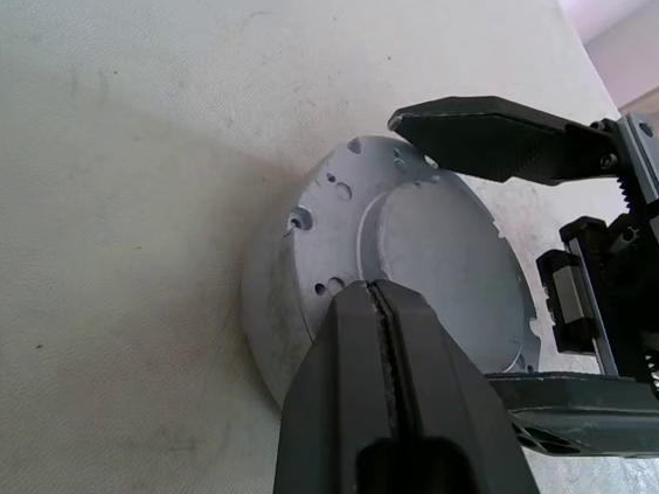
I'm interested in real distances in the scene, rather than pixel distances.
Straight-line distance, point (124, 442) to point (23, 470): 19 millimeters.
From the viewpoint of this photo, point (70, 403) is 94 millimeters away.
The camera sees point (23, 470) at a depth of 85 millimeters.
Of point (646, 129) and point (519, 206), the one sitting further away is point (519, 206).
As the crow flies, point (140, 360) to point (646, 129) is 166 millimeters.
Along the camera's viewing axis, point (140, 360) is 106 millimeters out.
